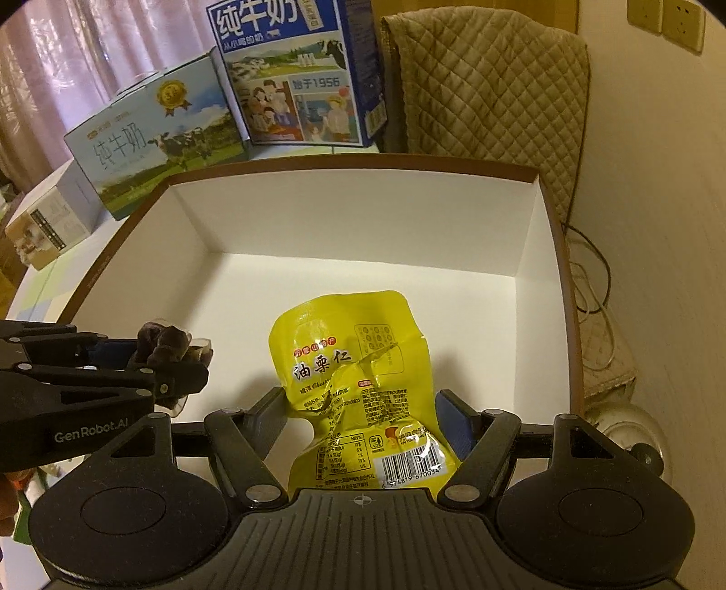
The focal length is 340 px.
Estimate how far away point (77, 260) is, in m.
0.447
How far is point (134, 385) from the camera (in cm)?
12.1
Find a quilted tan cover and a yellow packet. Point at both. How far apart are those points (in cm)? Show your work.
Quilted tan cover: pixel (495, 85), depth ≈ 46.6 cm
Yellow packet: pixel (351, 361), depth ≈ 13.5 cm
Difference across the image ≈ 48.6 cm
Depth difference = 46.6 − 13.5 = 33.1 cm
Total distance = √(difference across the image² + depth difference²) = √(48.6² + 33.1²) = 58.8 cm
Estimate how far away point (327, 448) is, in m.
0.120
